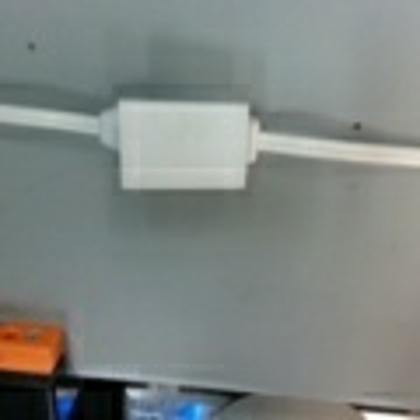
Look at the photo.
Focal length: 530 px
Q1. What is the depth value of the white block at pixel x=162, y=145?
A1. Approximately 18.2 cm

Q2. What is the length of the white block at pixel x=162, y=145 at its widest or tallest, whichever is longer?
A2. Approximately 4.3 cm

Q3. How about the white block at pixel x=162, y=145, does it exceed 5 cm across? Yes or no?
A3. No

